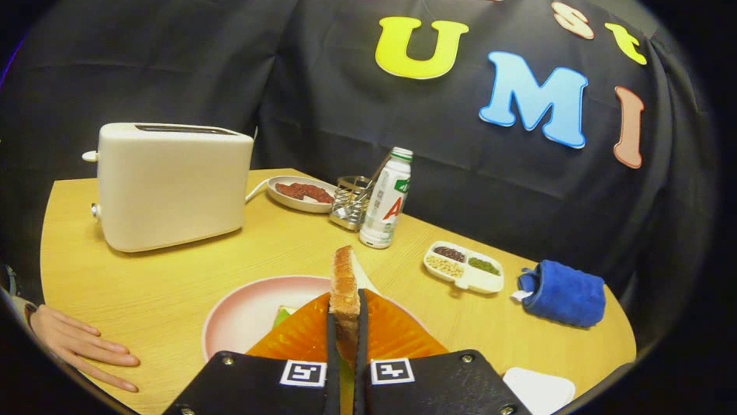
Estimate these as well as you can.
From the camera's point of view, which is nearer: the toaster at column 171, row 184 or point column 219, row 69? the toaster at column 171, row 184
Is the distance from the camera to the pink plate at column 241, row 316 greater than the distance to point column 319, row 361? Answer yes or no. yes
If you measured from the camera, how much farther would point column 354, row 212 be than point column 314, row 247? about 80 mm
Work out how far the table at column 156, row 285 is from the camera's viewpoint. about 199 mm
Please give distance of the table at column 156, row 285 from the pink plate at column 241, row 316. about 120 mm
